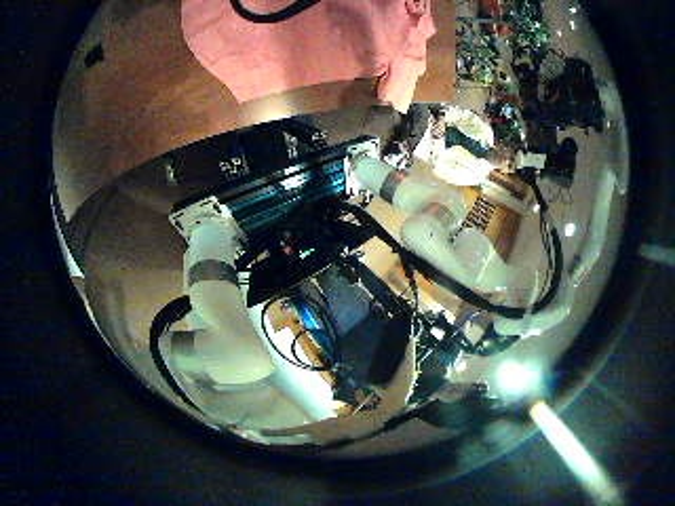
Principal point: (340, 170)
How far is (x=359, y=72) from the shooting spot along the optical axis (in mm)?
310

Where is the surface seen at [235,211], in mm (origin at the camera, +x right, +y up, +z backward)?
(-242, -96, -322)

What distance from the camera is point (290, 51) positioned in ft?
0.717

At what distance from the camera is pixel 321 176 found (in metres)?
0.434

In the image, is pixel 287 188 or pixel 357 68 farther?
pixel 287 188

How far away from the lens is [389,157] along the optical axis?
5.171 feet

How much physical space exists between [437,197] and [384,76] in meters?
0.301

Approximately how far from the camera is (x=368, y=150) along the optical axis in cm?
48.3

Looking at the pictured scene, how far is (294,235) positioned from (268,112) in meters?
0.359

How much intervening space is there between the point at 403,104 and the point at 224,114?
17.25 inches

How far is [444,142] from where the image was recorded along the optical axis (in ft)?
3.024

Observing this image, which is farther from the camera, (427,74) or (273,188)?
(427,74)

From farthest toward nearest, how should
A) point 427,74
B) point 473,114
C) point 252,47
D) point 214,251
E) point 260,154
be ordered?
point 473,114 → point 260,154 → point 427,74 → point 214,251 → point 252,47

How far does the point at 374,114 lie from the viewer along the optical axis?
4.513 feet

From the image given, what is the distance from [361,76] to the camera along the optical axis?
0.317 metres

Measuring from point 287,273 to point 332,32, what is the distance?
1.750 feet

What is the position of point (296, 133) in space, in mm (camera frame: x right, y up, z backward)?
(-139, 117, -493)

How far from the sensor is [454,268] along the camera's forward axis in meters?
0.198

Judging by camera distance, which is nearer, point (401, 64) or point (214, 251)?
point (214, 251)

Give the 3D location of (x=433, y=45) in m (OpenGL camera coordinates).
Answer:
(0.324, 0.433, -0.404)

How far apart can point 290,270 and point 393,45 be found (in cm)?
61.7

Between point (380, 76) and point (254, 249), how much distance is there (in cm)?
56.3

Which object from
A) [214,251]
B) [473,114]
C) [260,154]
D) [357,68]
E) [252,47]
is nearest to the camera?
[252,47]
